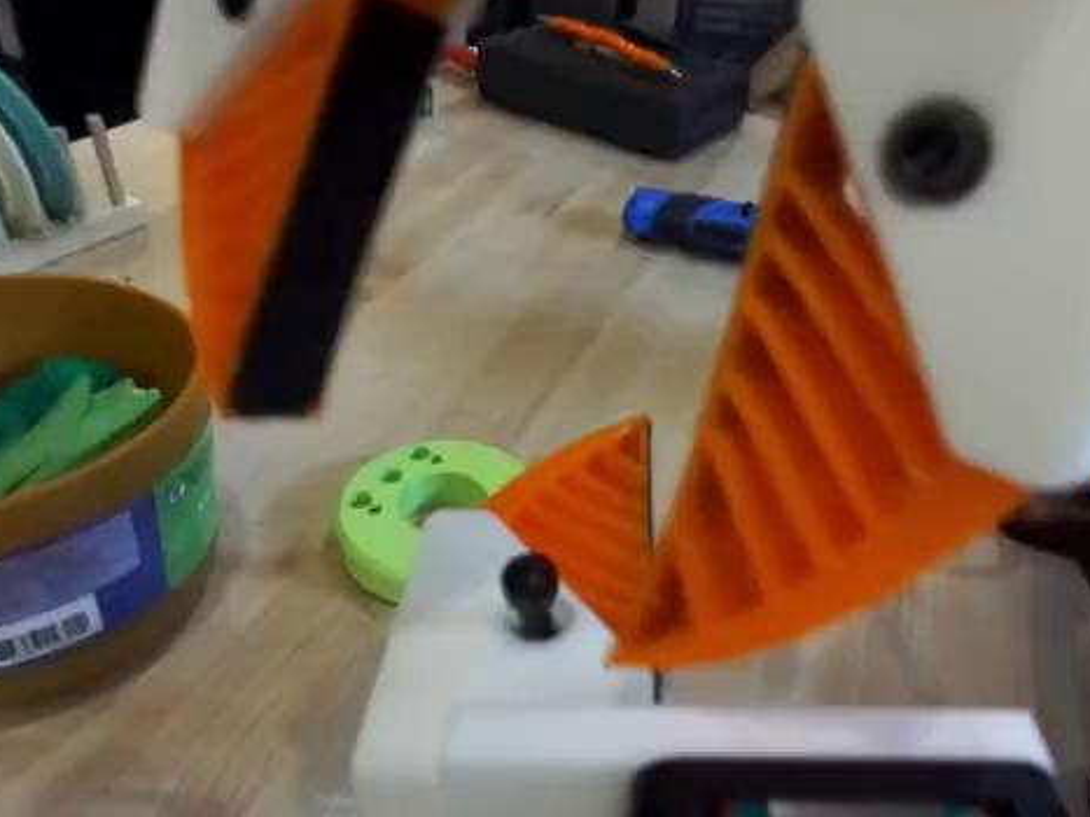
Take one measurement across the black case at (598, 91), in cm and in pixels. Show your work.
Real span ~ 26.6 cm
Edges: (479, 69), (741, 118)
Span in pixels = sqrt((741 - 479)**2 + (118 - 69)**2) = 267 px
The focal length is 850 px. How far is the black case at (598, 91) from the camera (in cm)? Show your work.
Depth = focal length * real span / span in pixels = 850 * 26.6 / 267 = 84.7 cm
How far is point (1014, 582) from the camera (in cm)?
40.5
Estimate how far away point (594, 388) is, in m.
0.487
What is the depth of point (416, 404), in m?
0.452
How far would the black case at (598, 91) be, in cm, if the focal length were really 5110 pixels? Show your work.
Depth = focal length * real span / span in pixels = 5110 * 26.6 / 267 = 509.1 cm
